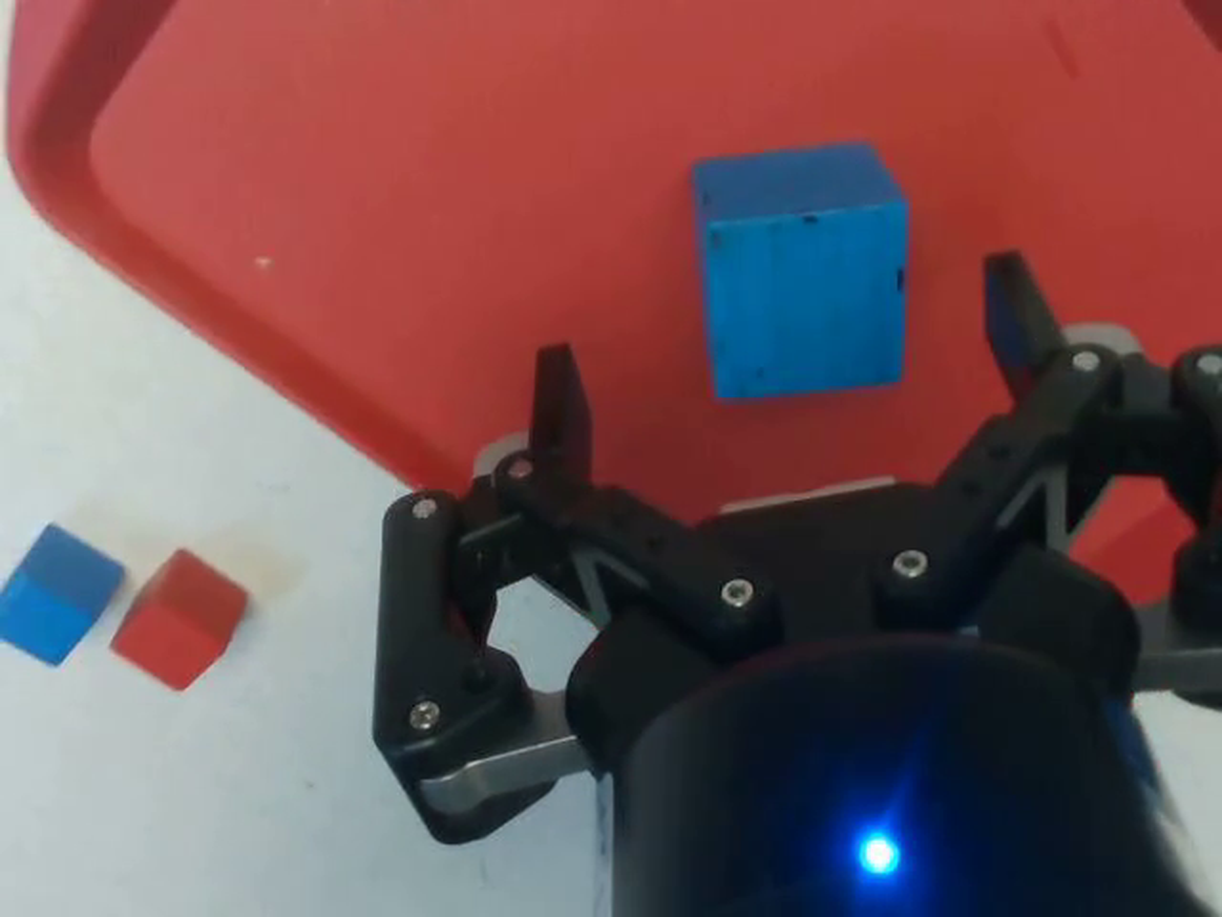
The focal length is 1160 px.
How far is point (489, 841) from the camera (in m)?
0.476
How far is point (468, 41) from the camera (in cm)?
30.6
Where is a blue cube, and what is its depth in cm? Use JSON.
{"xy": [804, 228], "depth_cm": 27.7}
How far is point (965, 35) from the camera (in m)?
0.306
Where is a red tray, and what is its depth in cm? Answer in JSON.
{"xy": [384, 195], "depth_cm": 32.8}
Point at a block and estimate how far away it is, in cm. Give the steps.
Location: (176, 631)
Edges: (149, 671), (215, 571)
Apparent span = sqrt((215 - 149)**2 + (671 - 571)**2) = 120 px
Physical span ~ 3.8 cm
Distance = focal length * physical span / apparent span = 1160 * 3.8 / 120 = 36.7 cm
